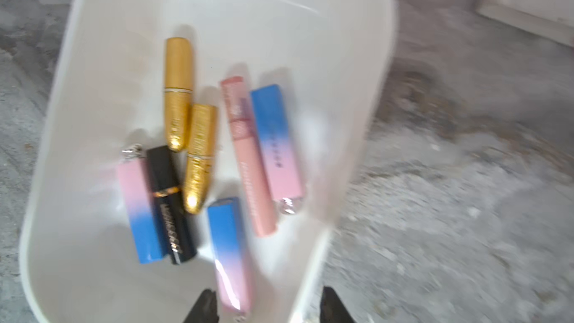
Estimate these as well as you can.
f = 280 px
Input: Which side edge of the frame is the black tube located at (171, 206) farthest from: left or right?
Output: Right.
Input: To look directly at the black tube located at (171, 206), should a person sharing the camera's viewpoint turn right or left?
Output: Left.
Input: Starting a slow downward pan at the top of the picture, which would a viewer see before the other: the pink gloss tube located at (252, 157) or the black tube located at (171, 206)?
Output: The pink gloss tube.
